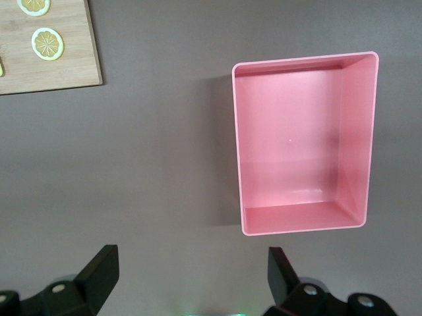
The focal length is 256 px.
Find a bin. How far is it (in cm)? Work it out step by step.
Pixel: (303, 220)
Endpoints: (237, 148), (372, 139)
Apparent size = sqrt((372 - 237)**2 + (148 - 139)**2) = 135 px
Actual size ~ 25.5 cm
Distance = focal length * actual size / apparent size = 256 * 25.5 / 135 = 48.4 cm
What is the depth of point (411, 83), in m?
0.520
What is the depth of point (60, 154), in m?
0.564
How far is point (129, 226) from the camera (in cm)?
60.9
